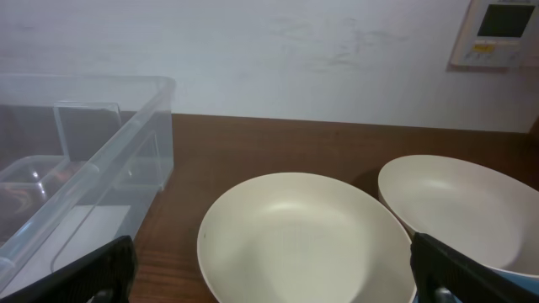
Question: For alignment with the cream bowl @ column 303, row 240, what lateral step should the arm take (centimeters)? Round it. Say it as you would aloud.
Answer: Four centimetres to the right

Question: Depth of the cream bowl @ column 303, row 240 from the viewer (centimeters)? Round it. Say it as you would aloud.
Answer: Thirty-two centimetres

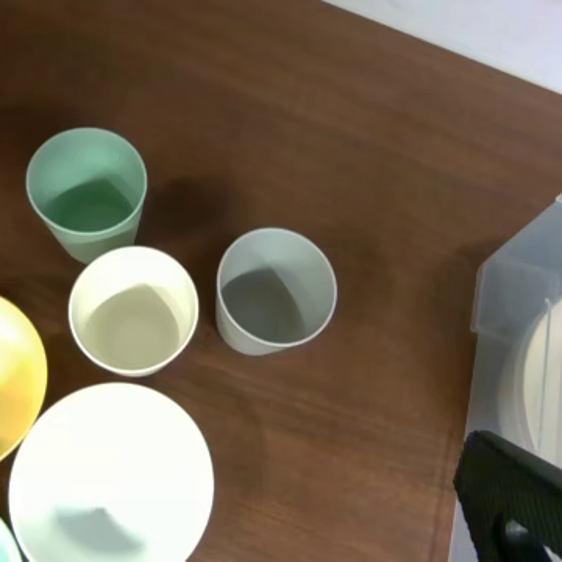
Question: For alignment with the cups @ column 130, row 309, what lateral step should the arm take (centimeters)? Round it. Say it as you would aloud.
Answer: Seven centimetres to the left

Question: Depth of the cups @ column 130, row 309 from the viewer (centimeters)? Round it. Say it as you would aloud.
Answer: Thirty-seven centimetres

